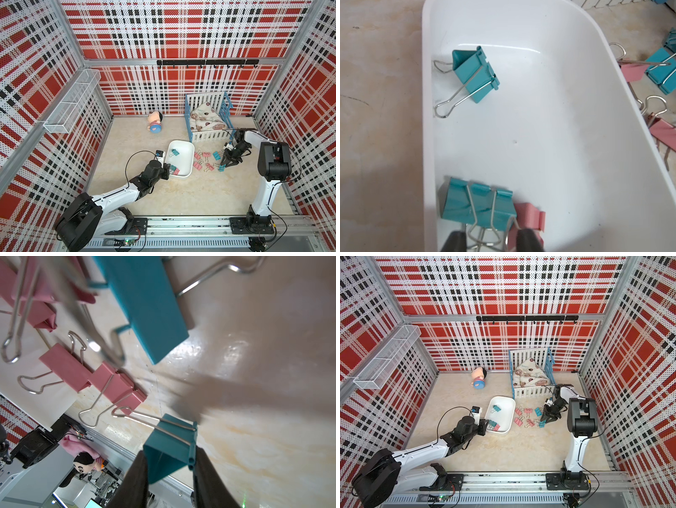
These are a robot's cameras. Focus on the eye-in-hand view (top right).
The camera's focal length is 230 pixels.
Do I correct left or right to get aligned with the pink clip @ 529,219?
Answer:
Right.
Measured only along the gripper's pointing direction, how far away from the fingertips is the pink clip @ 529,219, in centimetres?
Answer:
5.3 centimetres.
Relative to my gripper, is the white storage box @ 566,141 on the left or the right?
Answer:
Right.
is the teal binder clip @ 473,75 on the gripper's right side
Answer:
No.
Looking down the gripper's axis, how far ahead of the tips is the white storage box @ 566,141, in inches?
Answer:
5.1 inches.
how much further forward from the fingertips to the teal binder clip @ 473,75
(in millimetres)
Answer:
122 millimetres.
